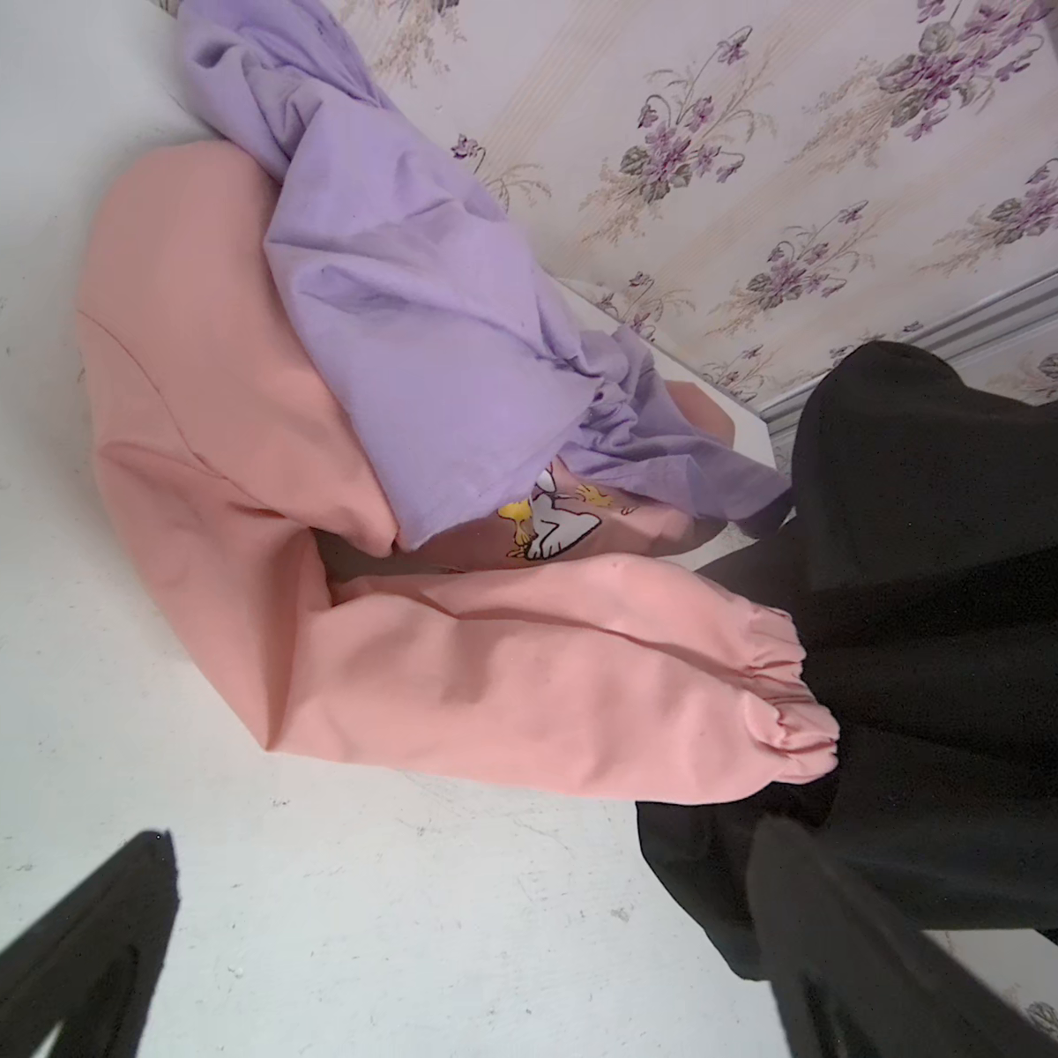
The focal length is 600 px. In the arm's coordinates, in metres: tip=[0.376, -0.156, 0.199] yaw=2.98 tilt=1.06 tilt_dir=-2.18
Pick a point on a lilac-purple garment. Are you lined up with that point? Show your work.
Lilac-purple garment: pixel (465, 376)
Spot straight below the gripper: (159, 843)
Error right in the picture ≈ 0.070 m
Error up in the picture ≈ 0.178 m
Picture right, in the arm's axes = (cos(yaw), sin(yaw)) = (cos(2.98), sin(2.98)) = (-0.987, 0.161)
Picture up, in the arm's axes = (-sin(yaw), cos(yaw)) = (-0.161, -0.987)
Move = error right * picture right + error up * picture up = 0.070 * (-0.987, 0.161) + 0.178 * (-0.161, -0.987) = (-0.098, -0.164) m
New position = tip + move = (0.376, -0.156) + (-0.098, -0.164) = (0.278, -0.320) m
Length of the move = sqrt((-0.098)^2 + (-0.164)^2) = 0.191 m
Lined up (within 0.02 m)? 0.191 >= 0.02, so no
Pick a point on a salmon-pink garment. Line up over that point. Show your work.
Salmon-pink garment: pixel (595, 677)
Spot straight below the gripper: (159, 843)
Error right in the picture ≈ 0.115 m
Error up in the picture ≈ 0.052 m
Picture right, in the arm's axes = (cos(yaw), sin(yaw)) = (cos(2.98), sin(2.98)) = (-0.987, 0.161)
Picture up, in the arm's axes = (-sin(yaw), cos(yaw)) = (-0.161, -0.987)
Move = error right * picture right + error up * picture up = 0.115 * (-0.987, 0.161) + 0.052 * (-0.161, -0.987) = (-0.122, -0.033) m
New position = tip + move = (0.376, -0.156) + (-0.122, -0.033) = (0.254, -0.189) m
Length of the move = sqrt((-0.122)^2 + (-0.033)^2) = 0.126 m
Lined up to begin with (within 0.02 m)? 0.126 >= 0.02, so no
